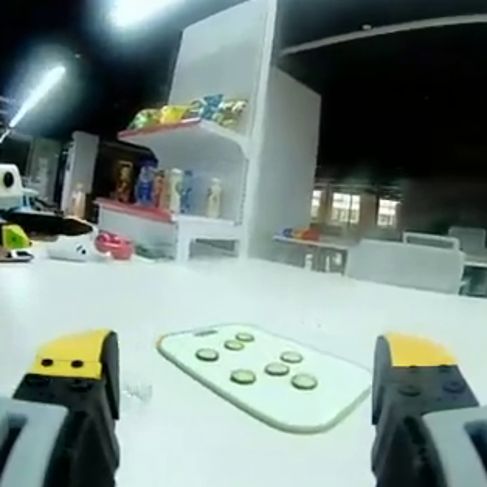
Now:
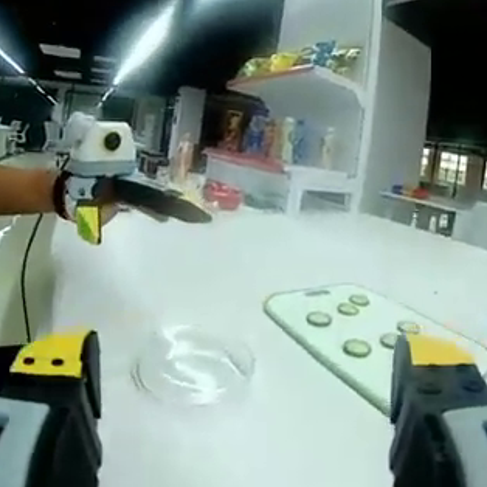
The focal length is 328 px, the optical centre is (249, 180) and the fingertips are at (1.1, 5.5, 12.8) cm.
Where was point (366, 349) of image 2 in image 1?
[252, 377]
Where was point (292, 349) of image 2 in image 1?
[184, 381]
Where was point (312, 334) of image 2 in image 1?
[202, 367]
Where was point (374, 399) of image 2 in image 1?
[263, 417]
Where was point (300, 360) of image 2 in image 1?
[193, 390]
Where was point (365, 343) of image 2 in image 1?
[250, 372]
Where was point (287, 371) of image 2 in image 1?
[183, 399]
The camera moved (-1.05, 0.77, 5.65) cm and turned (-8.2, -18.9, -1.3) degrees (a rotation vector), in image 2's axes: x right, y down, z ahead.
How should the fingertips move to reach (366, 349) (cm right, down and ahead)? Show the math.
Match in image 1: (252, 377)
Lens distortion: too large to triangulate
Depth: about 30.4 cm
Right of the camera: about 12.7 cm
Down from the camera: about 18.3 cm
Offset = (right, down, depth) - fingertips = (12.7, 18.3, 30.4) - (1.1, 5.5, 12.8) = (11.6, 12.8, 17.6) cm
Would closing now pinch that exact spot? no
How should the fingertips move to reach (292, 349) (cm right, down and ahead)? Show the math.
Match in image 1: (184, 381)
Lens distortion: too large to triangulate
Depth: about 31.7 cm
Right of the camera: about 4.6 cm
Down from the camera: about 18.2 cm
Offset = (right, down, depth) - fingertips = (4.6, 18.2, 31.7) - (1.1, 5.5, 12.8) = (3.5, 12.7, 18.9) cm
Would closing now pinch that exact spot? no
